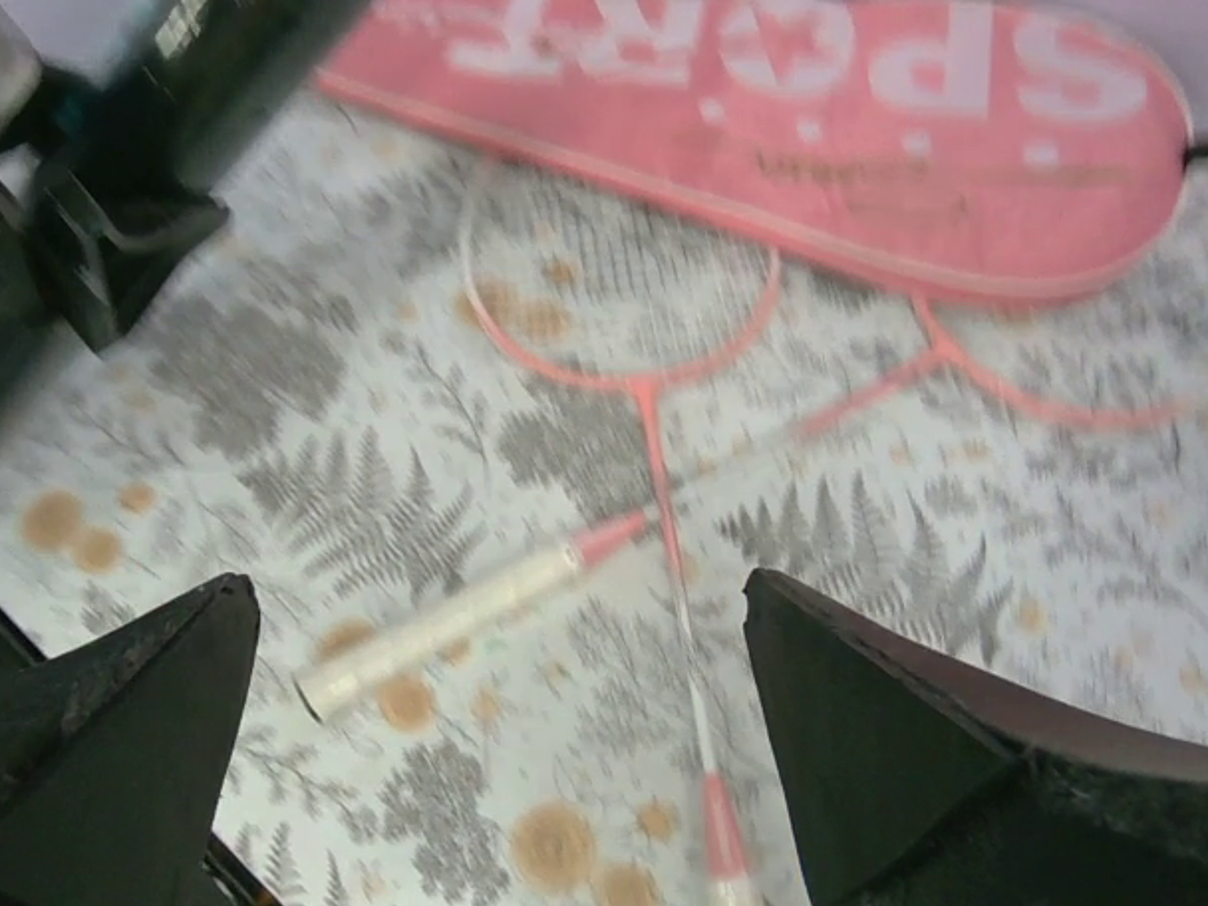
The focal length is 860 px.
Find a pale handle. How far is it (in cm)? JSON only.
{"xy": [344, 676], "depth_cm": 45.5}
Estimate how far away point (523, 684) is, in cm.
46.2
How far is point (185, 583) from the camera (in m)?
0.505
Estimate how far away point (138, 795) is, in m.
0.102
